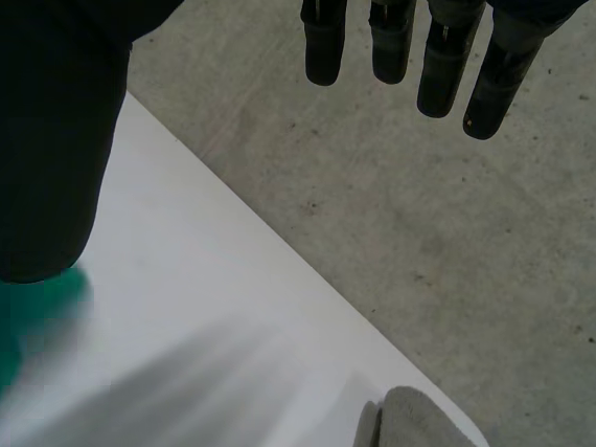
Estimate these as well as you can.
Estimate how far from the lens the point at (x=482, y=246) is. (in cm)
61cm

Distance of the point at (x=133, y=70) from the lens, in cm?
76cm

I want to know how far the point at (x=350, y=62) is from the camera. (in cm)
64cm

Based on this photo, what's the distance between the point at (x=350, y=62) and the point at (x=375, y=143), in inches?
5in

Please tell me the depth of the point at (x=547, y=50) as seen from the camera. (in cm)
56cm

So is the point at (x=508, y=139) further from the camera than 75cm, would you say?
nope

